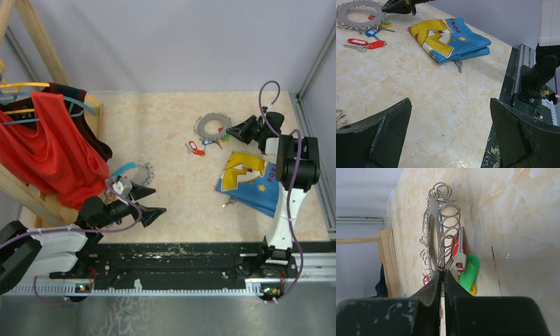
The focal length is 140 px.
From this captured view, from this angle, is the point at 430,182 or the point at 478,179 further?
the point at 430,182

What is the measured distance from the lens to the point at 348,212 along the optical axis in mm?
713

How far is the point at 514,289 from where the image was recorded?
0.116m

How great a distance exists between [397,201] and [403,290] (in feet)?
1.074

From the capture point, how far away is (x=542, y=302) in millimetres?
98

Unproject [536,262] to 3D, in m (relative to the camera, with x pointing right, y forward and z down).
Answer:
(0.064, 0.098, 0.007)

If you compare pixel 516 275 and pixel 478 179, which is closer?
pixel 516 275

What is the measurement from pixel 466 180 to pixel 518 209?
77 millimetres

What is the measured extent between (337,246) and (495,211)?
93.2 centimetres

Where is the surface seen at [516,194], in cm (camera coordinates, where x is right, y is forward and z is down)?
(5.4, 10.6, -4.6)

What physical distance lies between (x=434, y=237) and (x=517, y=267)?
0.501 feet

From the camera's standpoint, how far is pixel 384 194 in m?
0.550

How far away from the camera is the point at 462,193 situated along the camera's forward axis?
0.536ft

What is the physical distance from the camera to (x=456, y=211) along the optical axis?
179 mm

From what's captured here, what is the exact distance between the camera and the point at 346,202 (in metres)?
0.597

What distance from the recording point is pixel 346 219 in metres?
0.791

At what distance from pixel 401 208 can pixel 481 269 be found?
371 mm

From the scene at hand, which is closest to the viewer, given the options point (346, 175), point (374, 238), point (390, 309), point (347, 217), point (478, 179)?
point (390, 309)

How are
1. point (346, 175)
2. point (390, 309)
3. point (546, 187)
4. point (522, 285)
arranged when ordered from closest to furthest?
point (390, 309) → point (546, 187) → point (522, 285) → point (346, 175)

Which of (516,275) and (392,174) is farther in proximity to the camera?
(392,174)

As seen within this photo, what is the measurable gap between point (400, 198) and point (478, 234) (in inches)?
14.19

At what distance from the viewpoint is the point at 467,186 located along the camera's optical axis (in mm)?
154

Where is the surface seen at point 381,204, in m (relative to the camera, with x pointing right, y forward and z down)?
(-0.316, 0.645, -0.232)
